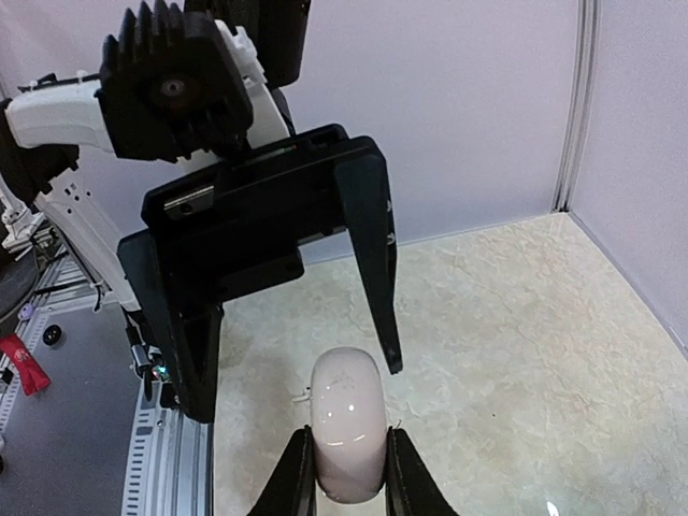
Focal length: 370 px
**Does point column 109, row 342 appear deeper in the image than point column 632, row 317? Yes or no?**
yes

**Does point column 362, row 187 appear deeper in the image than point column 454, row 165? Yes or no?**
no

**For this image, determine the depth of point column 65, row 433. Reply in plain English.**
0.429 meters from the camera.

